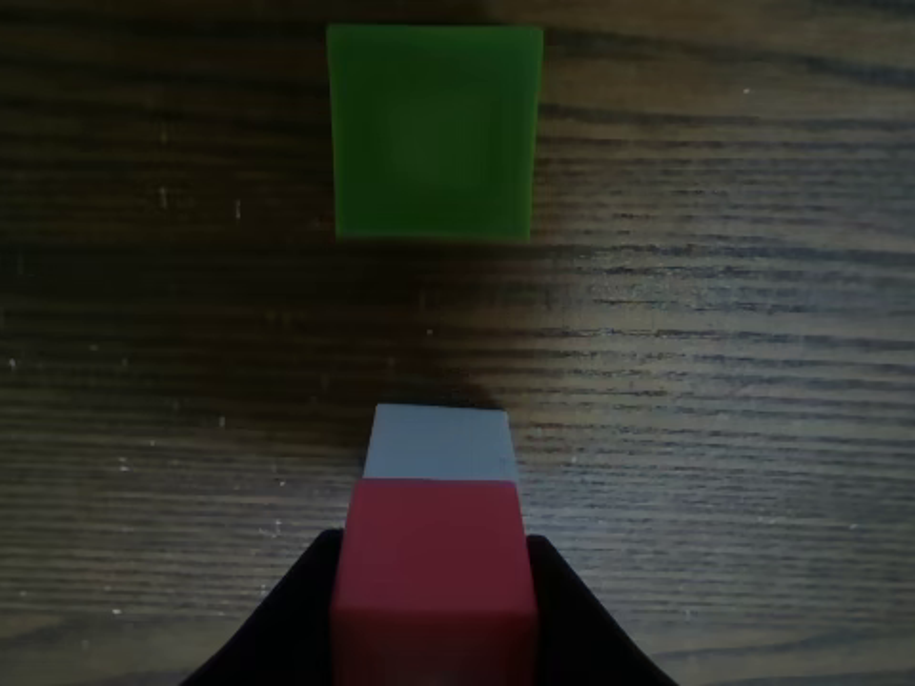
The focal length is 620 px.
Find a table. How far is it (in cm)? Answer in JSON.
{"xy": [820, 383], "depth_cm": 11.8}
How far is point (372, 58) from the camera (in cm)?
7.7
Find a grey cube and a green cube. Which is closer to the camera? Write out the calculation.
Grey cube: at (439, 443), depth ≈ 11.0 cm
Green cube: at (435, 130), depth ≈ 8.0 cm
Comparison: 8.0 < 11.0
Answer: green cube
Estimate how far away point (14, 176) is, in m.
0.11
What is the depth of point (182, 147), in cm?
10.3
